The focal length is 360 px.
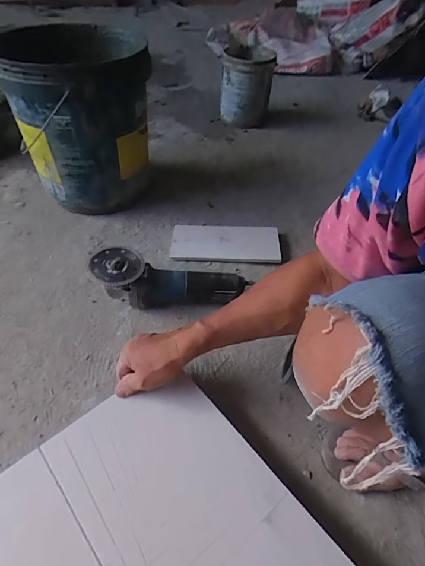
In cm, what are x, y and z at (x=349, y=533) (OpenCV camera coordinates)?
(17.9, 32.6, 46.5)

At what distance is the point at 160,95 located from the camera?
1.28 metres

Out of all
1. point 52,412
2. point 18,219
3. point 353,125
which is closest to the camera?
point 52,412

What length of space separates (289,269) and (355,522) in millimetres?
346

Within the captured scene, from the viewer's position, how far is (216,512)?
0.44 meters

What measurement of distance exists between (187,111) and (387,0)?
871mm

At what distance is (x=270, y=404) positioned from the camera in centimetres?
57.3

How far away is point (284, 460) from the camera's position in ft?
1.70

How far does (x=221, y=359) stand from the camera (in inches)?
24.27

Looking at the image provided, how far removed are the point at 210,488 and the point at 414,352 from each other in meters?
0.35

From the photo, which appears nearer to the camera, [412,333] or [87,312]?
[412,333]

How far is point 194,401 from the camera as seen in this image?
0.53 metres

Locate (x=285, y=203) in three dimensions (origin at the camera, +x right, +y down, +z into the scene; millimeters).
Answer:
(189, -206, 924)

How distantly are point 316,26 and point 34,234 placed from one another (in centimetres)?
169.7

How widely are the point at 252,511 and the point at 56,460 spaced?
0.26 m

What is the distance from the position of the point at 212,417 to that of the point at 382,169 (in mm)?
390

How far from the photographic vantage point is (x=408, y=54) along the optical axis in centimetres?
137.6

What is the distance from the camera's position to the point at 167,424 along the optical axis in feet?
1.65

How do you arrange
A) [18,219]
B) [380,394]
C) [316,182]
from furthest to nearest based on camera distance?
1. [316,182]
2. [18,219]
3. [380,394]

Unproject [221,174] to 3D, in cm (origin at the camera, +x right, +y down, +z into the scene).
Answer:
(2.4, -30.3, 99.4)

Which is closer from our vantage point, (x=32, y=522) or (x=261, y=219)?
(x=32, y=522)

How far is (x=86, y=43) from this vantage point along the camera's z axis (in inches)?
29.88

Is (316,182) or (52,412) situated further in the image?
(316,182)
